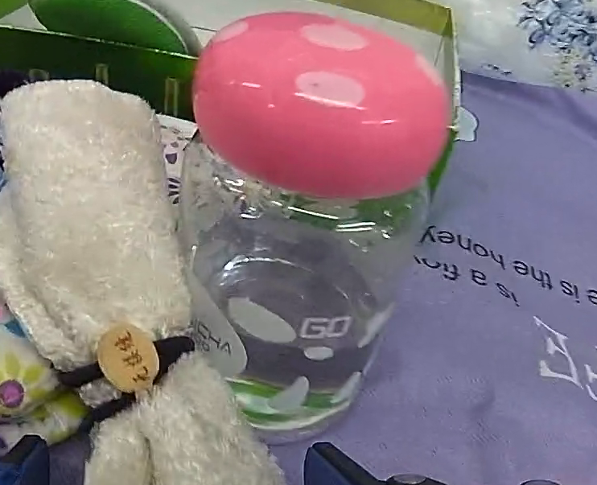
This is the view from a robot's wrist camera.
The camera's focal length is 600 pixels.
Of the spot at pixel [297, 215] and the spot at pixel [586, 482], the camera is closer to the spot at pixel [297, 215].
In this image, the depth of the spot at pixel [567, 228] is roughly 0.34 m.
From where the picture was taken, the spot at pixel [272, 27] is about 0.15 m away.
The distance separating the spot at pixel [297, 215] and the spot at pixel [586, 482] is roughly 0.16 m.
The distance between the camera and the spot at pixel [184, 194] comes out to 0.16 m.
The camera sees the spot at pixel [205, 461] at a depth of 0.13 m.
